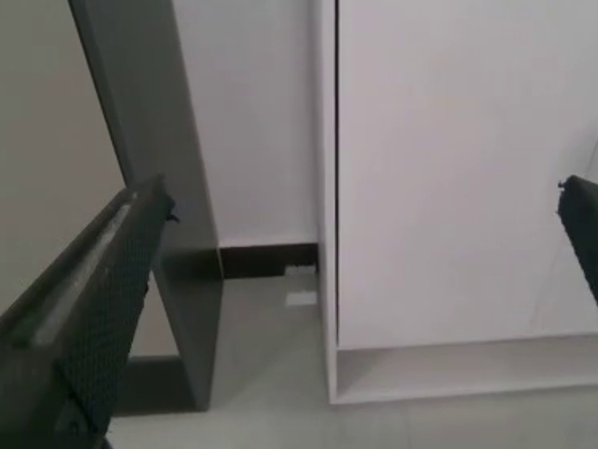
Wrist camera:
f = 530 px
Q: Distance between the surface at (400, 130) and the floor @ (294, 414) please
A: 47.7 centimeters
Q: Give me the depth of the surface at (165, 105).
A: 63.1 centimeters
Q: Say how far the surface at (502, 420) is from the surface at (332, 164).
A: 49.6 centimeters
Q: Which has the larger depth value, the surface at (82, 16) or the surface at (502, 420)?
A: The surface at (502, 420)
